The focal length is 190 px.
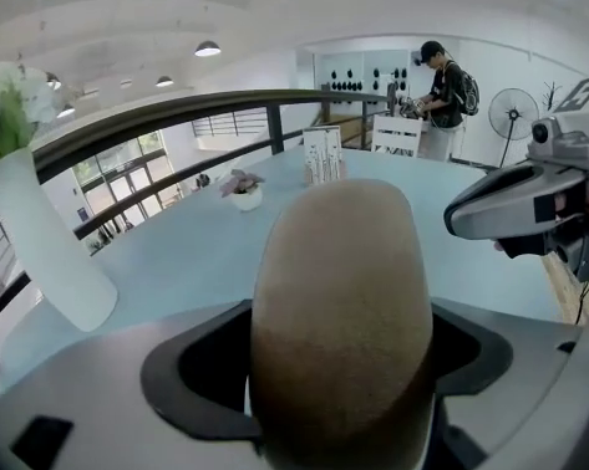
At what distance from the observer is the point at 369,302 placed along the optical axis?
0.188ft

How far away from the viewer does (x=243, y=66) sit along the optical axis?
3427 mm

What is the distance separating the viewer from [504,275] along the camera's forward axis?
0.531ft

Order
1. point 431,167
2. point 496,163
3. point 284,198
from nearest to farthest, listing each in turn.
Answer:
point 284,198 → point 431,167 → point 496,163

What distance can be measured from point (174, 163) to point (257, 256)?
6.330 m

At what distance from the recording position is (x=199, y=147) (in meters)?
5.452

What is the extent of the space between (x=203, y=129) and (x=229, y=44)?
258.6cm

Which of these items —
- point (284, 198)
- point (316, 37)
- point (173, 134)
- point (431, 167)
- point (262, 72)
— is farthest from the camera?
point (173, 134)

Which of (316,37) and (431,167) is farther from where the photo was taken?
(316,37)

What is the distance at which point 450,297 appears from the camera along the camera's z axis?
6.75 inches

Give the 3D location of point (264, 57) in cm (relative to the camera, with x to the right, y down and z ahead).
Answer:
(-86.1, -382.3, 312.0)

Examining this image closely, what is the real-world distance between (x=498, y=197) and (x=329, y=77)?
5.644 metres

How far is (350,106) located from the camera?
3456mm

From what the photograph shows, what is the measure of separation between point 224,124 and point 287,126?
289.1cm

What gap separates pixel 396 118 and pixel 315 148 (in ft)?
3.677

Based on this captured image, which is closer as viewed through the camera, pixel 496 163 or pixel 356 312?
pixel 356 312

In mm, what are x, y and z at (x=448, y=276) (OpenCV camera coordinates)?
(194, 61, 192)

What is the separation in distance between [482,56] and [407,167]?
3379 mm

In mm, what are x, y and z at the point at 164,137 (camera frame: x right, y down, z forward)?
(-3864, -2630, 4641)

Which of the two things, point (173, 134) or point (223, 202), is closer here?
point (223, 202)

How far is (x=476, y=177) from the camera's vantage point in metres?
0.396

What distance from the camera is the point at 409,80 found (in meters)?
2.840

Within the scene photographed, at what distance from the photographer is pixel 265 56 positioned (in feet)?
10.150
